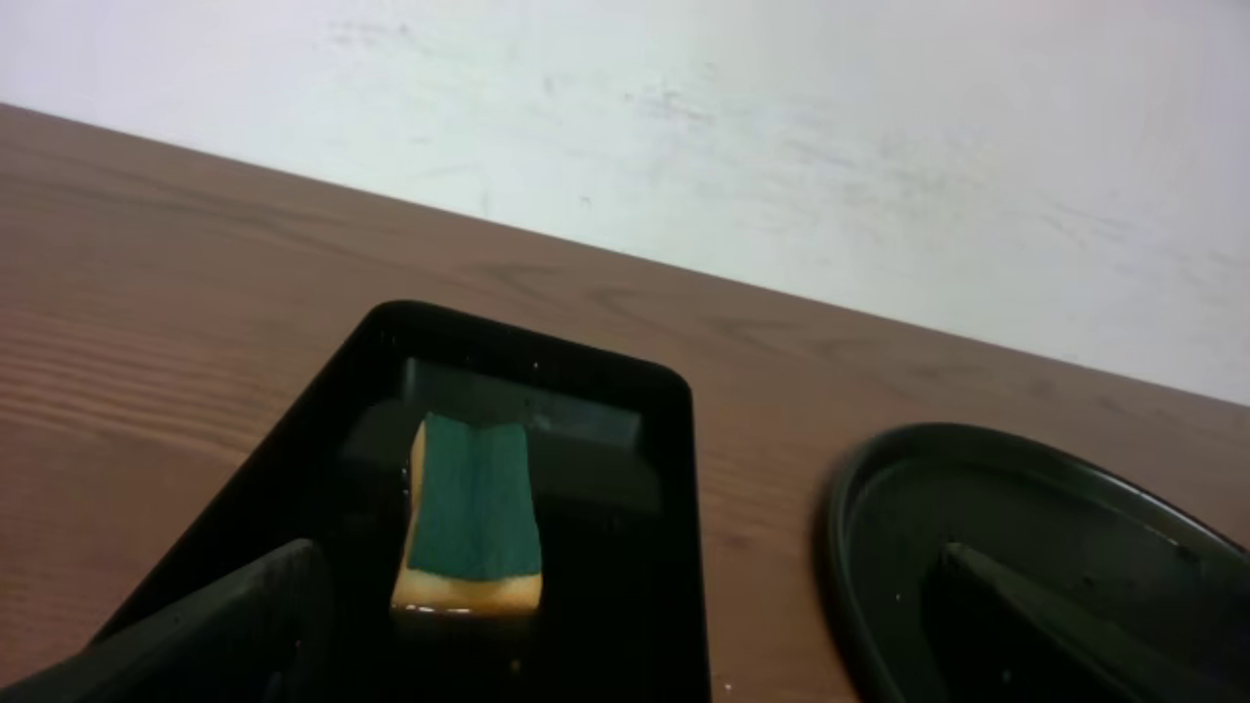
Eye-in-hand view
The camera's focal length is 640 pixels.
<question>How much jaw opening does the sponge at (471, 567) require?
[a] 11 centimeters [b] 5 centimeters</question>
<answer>[b]</answer>
